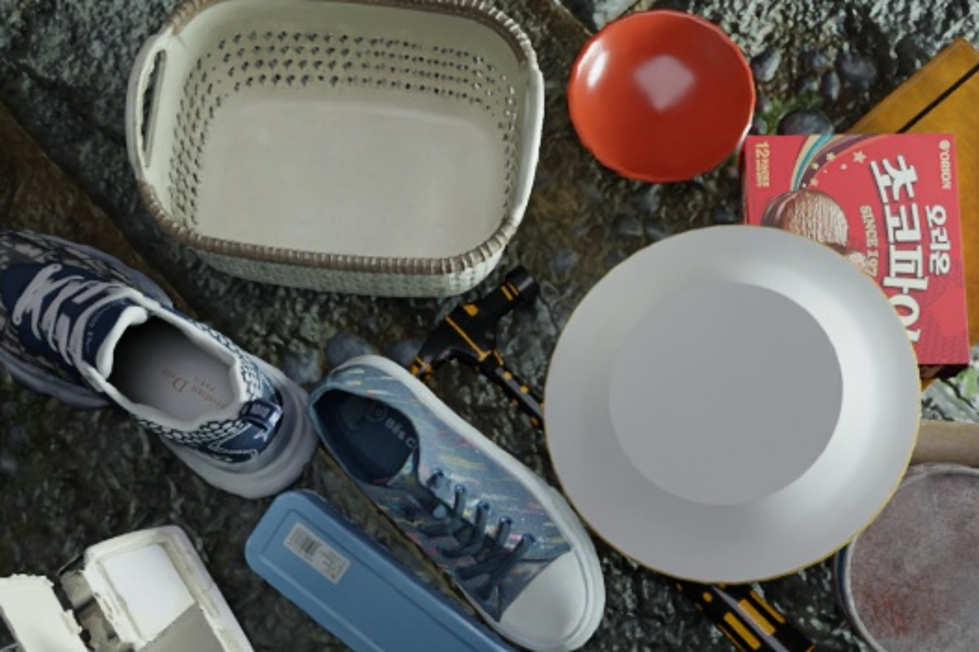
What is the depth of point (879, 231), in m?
1.070
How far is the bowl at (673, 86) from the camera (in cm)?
113.0
